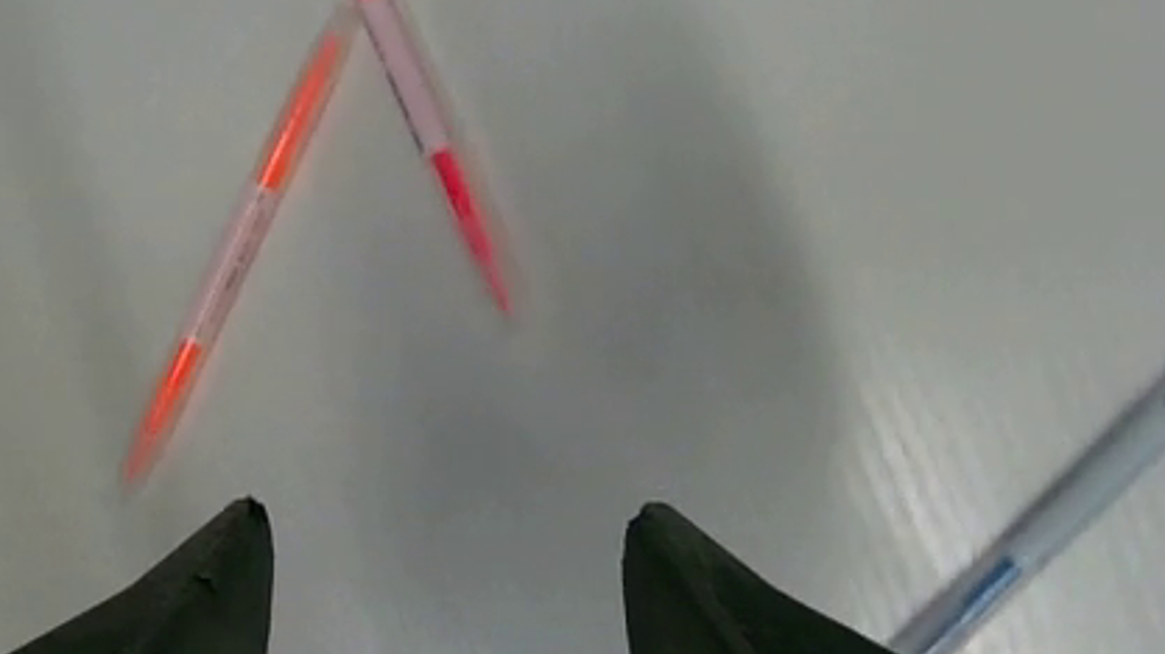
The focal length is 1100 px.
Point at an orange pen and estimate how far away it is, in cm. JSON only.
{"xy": [283, 152], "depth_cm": 30.5}
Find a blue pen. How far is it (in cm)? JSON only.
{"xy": [1146, 431], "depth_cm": 24.8}
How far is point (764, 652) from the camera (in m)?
0.092
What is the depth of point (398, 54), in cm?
29.7
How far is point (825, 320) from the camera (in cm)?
26.8
